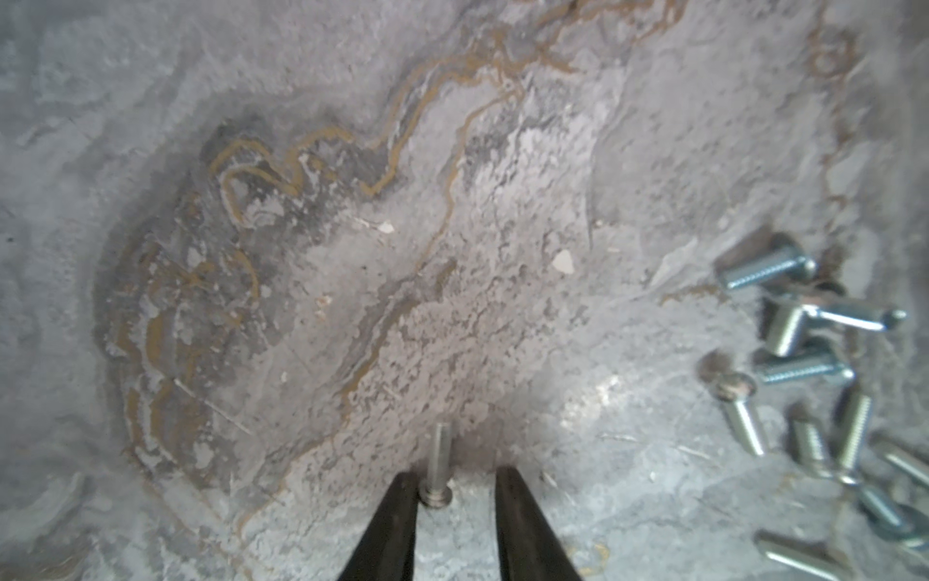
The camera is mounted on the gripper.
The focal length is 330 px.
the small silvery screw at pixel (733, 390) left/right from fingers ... right by 6.9 centimetres
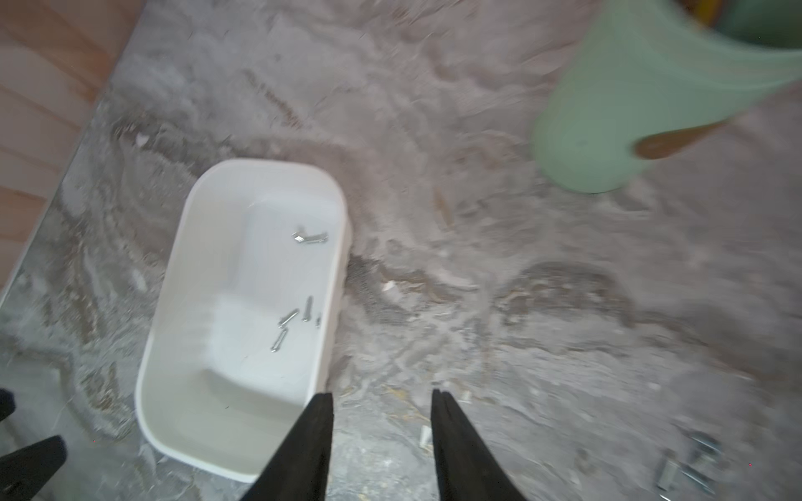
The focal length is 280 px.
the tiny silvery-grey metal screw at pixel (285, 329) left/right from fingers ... left by 10.6 centimetres
